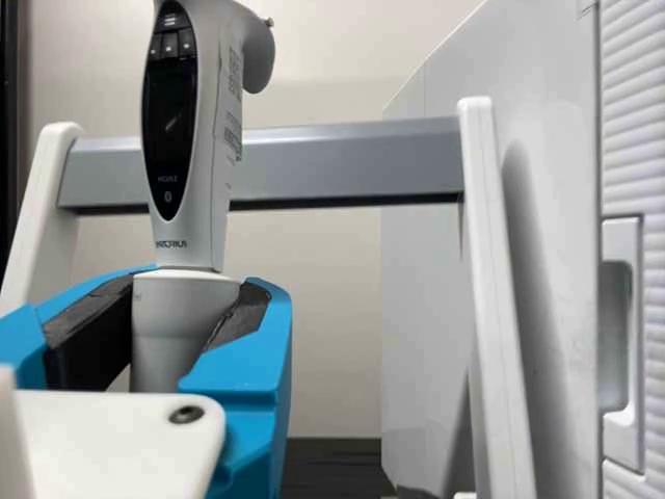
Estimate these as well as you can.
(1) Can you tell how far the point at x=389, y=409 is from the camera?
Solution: 20.6 in from the camera.
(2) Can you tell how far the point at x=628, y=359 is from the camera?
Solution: 7.9 in from the camera.
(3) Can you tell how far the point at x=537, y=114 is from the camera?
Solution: 10.3 in from the camera.
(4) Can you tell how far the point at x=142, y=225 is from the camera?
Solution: 38.0 in from the camera.
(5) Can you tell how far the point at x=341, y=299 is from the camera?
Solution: 35.8 in from the camera.
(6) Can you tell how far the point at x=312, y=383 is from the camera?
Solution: 35.7 in from the camera.
